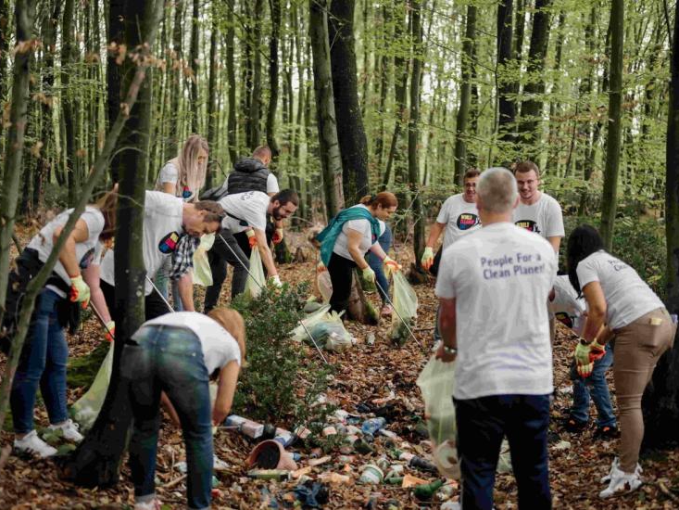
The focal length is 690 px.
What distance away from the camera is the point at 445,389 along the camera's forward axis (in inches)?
169

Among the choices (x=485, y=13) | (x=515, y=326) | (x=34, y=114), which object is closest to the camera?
(x=515, y=326)

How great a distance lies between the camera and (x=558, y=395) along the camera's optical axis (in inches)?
268

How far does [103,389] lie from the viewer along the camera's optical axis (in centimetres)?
450

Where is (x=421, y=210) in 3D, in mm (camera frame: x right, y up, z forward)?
(1462, 780, 12253)

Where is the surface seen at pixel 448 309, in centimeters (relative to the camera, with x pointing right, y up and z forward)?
(52, -26, 327)

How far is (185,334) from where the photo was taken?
10.6ft

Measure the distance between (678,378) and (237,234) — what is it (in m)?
4.85

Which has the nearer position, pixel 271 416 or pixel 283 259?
pixel 271 416

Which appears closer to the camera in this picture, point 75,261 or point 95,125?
point 75,261

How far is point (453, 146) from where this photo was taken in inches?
614

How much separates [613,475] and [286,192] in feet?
14.6

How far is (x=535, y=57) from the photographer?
12184 millimetres

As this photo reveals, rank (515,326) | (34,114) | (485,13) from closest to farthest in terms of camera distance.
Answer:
1. (515,326)
2. (34,114)
3. (485,13)

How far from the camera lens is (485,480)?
316 cm

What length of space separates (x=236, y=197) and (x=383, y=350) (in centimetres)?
245

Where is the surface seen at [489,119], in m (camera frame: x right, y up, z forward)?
(5.87, 5.31, 27.01)

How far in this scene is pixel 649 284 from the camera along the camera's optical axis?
9.73 metres

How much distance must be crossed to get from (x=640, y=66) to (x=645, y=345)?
14.9 metres

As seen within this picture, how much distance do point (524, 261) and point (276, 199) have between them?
475 centimetres

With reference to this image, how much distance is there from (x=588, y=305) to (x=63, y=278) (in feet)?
10.4

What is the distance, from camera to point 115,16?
440 centimetres

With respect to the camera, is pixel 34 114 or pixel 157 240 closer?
pixel 157 240
